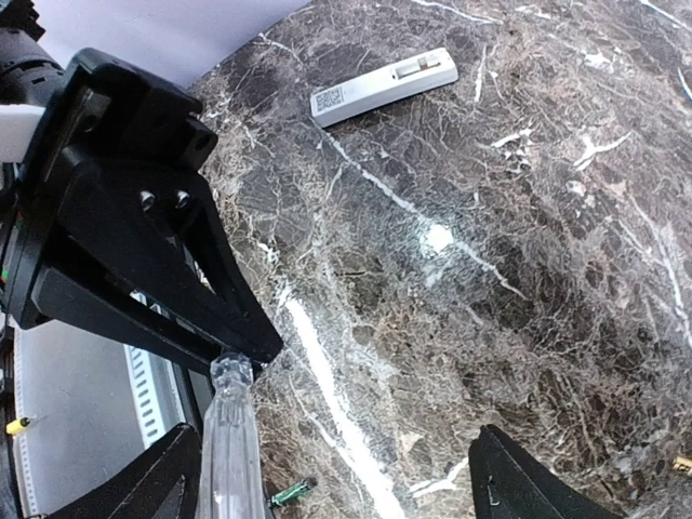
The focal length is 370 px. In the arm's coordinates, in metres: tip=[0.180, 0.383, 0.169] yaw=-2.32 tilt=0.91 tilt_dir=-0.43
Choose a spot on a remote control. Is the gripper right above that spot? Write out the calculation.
Remote control: at (384, 87)
Going straight down, the gripper lands at: (428, 423)
Offset right in the picture ~ -0.007 m
Offset up in the picture ~ 0.290 m
Picture right, in the arm's axes = (cos(yaw), sin(yaw)) = (cos(-2.32), sin(-2.32)) = (-0.681, -0.732)
Picture up, in the arm's axes = (-sin(yaw), cos(yaw)) = (0.732, -0.681)
Move = offset right * picture right + offset up * picture up = -0.007 * (-0.681, -0.732) + 0.290 * (0.732, -0.681) = (0.217, -0.192) m
Goal = tip + move = (0.180, 0.383) + (0.217, -0.192) = (0.397, 0.191) m
Distance to move = sqrt(0.217**2 + (-0.192)**2) = 0.290 m
Lined up (within 0.02 m)? 0.290 >= 0.02, so no
